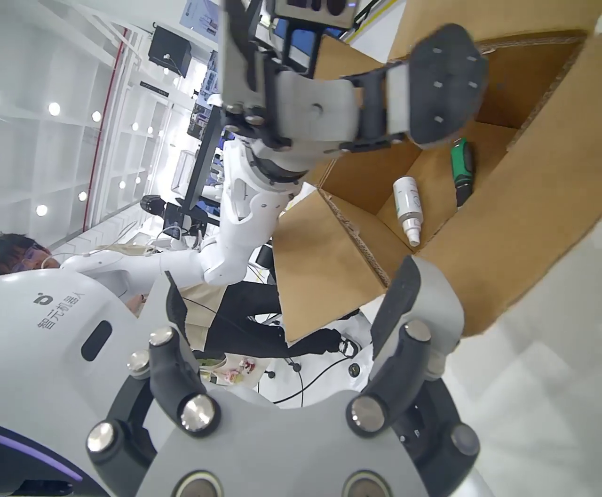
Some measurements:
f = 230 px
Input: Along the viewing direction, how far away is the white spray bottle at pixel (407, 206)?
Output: Depth: 0.39 m.
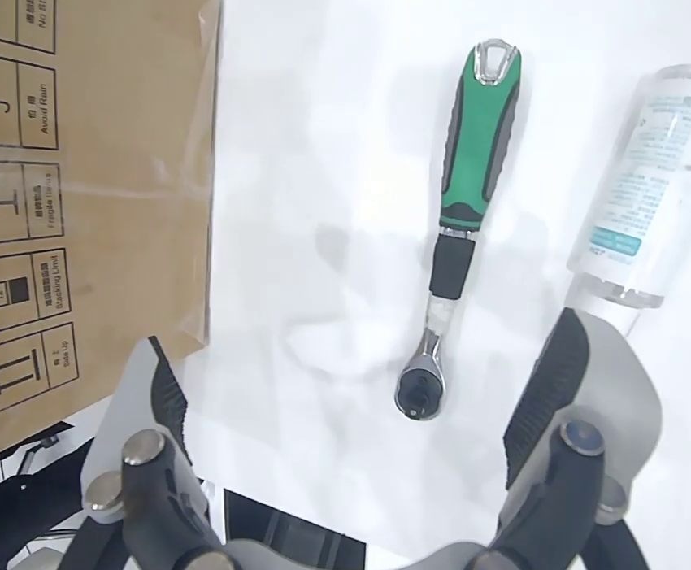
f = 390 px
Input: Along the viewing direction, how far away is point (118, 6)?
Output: Depth: 0.19 m.
